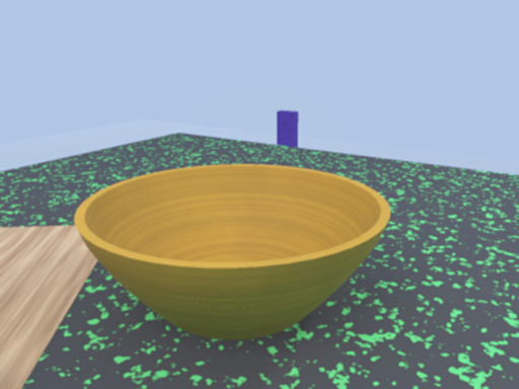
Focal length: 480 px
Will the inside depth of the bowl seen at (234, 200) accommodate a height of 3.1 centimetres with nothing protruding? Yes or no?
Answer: Yes
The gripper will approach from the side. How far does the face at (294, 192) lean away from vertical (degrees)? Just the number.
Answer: 29
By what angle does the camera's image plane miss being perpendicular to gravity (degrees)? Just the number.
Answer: 72
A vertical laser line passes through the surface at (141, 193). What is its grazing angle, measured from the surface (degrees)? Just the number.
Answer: 24
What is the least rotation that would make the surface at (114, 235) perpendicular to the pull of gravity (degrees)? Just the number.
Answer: 59
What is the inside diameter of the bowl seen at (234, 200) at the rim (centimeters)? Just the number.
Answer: 16.5
